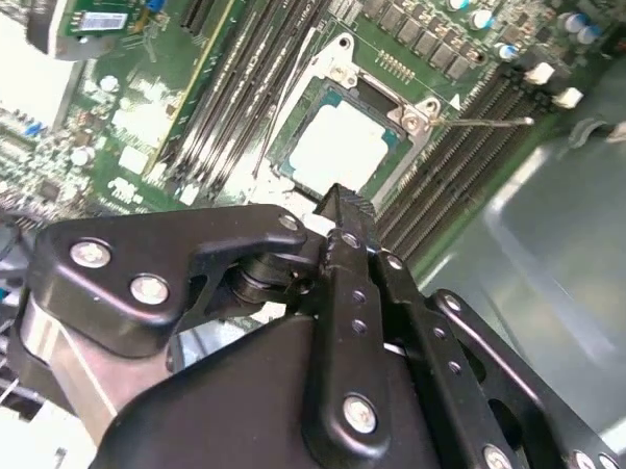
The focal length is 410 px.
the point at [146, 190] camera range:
24.6 centimetres
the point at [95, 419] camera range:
6.3 centimetres
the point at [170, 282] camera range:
7.5 centimetres
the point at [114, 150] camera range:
23.5 centimetres
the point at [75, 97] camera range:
22.2 centimetres
